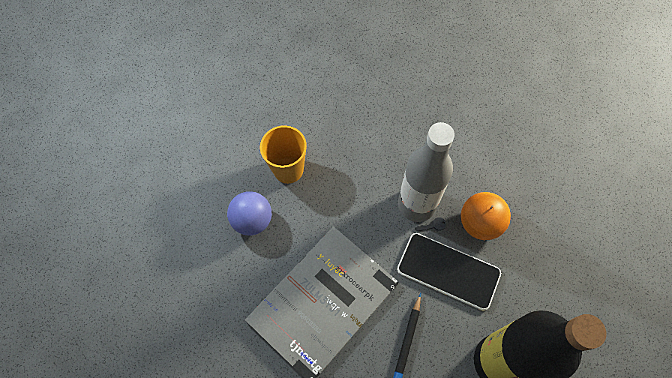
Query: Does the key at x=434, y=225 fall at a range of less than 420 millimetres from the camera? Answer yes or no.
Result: no
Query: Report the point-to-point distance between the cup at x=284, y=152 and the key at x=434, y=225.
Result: 257 millimetres
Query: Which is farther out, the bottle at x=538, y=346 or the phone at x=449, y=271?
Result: the phone
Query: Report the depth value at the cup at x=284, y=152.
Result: 885 millimetres
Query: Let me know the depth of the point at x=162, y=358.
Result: 788 millimetres
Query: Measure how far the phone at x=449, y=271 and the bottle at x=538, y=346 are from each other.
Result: 256 millimetres
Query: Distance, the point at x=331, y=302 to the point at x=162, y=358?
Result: 248 millimetres
